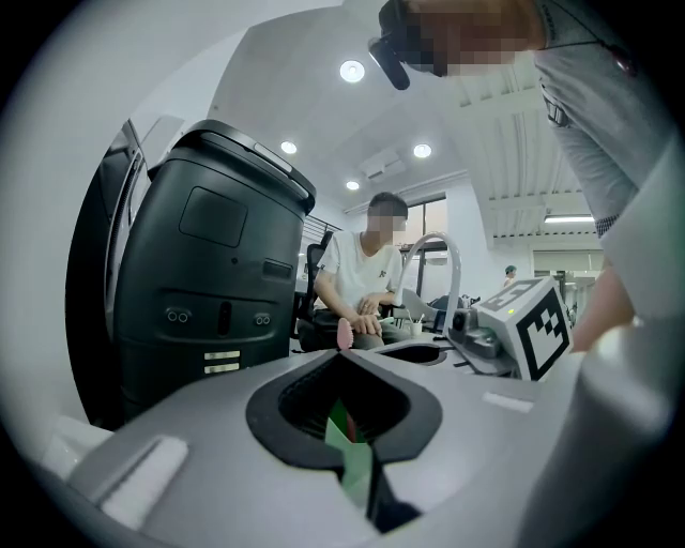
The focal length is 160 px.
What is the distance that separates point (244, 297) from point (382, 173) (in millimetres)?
5847

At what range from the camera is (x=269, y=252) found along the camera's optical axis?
1.522 ft

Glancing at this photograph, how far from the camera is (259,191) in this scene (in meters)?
0.416

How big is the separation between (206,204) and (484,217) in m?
3.707

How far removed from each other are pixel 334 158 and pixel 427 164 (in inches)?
115.07

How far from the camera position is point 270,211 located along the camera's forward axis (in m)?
0.454

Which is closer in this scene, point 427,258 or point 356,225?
point 427,258

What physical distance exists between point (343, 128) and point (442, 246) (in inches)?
176.12

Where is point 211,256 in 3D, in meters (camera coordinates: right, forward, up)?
(-0.311, 0.334, 0.041)

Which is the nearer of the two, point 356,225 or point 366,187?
point 366,187

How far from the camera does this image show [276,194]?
46.5 cm

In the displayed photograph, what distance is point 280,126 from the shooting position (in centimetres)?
343.7

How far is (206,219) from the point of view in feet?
1.037

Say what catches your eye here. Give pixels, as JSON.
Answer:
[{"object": "green strip", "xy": [347, 455]}]

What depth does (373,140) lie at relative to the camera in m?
3.719

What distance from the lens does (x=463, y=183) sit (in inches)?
150.57

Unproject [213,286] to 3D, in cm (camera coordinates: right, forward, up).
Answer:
(-31.0, 34.1, -3.3)

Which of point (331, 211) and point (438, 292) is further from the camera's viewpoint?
point (331, 211)
